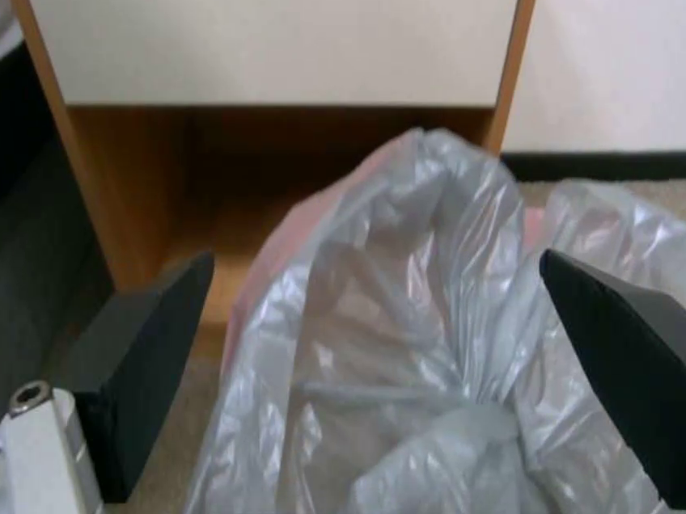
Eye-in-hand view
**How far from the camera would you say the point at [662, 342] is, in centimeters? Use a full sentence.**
Looking through the camera, the point at [662, 342] is about 8.2 cm away.

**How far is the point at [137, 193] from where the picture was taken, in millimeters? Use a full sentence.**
The point at [137, 193] appears at a camera distance of 451 mm.

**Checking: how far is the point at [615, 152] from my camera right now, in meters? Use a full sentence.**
The point at [615, 152] sits 0.734 m from the camera.

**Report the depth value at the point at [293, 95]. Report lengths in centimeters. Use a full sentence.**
Seen from the camera, the point at [293, 95] lies at a depth of 32.2 cm.

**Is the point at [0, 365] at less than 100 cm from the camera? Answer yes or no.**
Yes

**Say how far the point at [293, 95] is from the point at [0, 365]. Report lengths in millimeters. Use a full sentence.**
distance from the point at [293, 95] to the point at [0, 365] is roughly 387 mm

